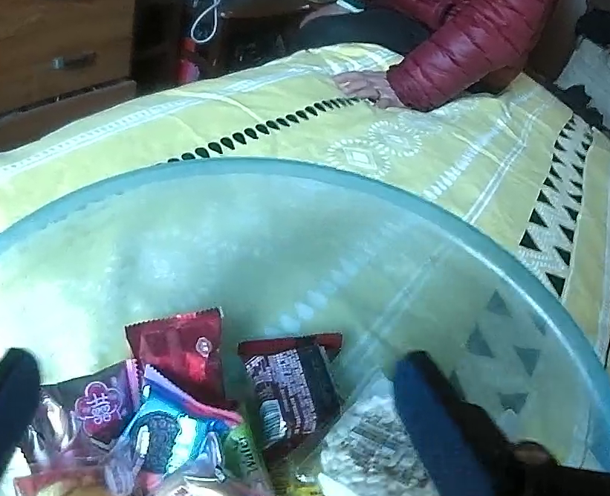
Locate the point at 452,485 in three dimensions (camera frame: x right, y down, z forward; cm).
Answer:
(3.1, 4.6, 7.8)

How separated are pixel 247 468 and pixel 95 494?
0.229 ft

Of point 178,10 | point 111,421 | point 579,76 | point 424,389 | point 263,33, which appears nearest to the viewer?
point 424,389

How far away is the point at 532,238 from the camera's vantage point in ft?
1.687

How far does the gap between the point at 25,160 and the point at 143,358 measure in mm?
244

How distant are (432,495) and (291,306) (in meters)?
0.164

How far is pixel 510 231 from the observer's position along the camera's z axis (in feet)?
1.649

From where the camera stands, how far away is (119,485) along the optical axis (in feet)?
0.543

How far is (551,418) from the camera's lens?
215mm

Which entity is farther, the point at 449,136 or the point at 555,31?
the point at 555,31

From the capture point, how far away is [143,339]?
0.740ft

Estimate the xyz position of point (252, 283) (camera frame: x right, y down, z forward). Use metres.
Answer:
(-0.035, 0.024, 0.300)

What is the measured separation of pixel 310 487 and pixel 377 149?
0.397 metres

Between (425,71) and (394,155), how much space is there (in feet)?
0.714

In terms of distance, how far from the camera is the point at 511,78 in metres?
0.832

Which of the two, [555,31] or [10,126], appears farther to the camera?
[555,31]

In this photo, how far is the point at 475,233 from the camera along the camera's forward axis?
241 millimetres

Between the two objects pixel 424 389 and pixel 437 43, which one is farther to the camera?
pixel 437 43

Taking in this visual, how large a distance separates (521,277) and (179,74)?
120.1 centimetres

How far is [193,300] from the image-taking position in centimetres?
27.7

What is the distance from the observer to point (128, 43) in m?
0.953

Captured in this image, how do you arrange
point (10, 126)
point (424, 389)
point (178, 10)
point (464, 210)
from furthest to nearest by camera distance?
point (178, 10) → point (10, 126) → point (464, 210) → point (424, 389)

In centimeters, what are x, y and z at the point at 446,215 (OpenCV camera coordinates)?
(7.9, -1.7, 24.4)
